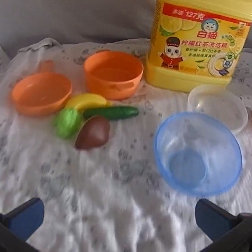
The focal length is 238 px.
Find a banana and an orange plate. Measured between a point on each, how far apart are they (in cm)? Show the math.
Banana: pixel (85, 101), depth: about 32.1 cm
Orange plate: pixel (42, 93), depth: about 34.9 cm
Difference across the image: about 7.7 cm
Depth difference = 34.9 - 32.1 = 2.8 cm
Total distance = sqrt(difference across the image^2 + depth difference^2) = sqrt(7.7^2 + 2.8^2) = 8.2 cm
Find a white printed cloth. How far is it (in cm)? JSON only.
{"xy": [103, 193], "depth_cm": 25.8}
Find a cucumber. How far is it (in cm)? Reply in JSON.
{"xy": [111, 113], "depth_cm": 32.0}
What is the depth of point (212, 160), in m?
0.294
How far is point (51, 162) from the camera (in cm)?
28.0
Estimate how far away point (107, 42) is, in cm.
48.0
